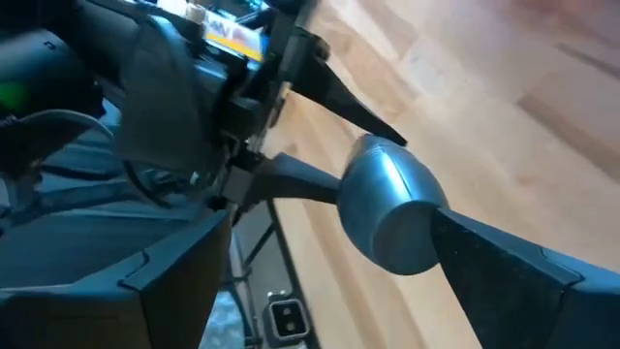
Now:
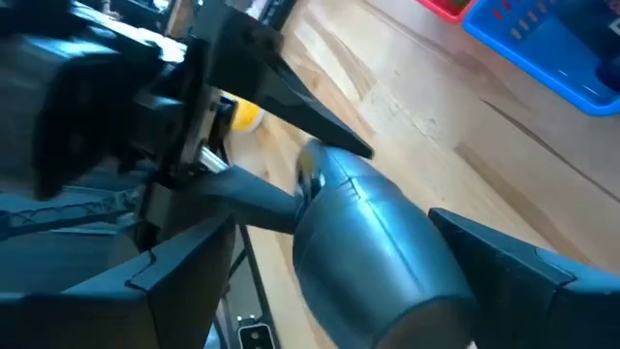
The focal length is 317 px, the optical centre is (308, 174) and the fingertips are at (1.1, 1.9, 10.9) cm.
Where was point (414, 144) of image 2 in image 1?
[465, 102]
